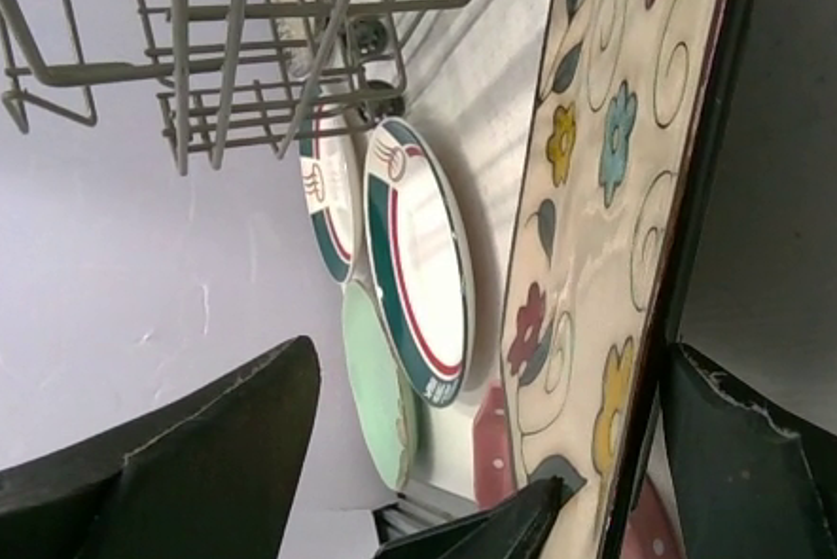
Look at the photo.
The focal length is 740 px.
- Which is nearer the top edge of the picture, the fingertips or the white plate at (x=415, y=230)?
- The white plate at (x=415, y=230) is closer to the top edge than the fingertips.
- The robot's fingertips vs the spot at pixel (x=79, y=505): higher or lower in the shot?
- The robot's fingertips are higher in the shot.
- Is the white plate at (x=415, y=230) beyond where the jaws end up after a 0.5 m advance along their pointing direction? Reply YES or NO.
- NO
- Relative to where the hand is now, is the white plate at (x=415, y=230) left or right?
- My answer: left.
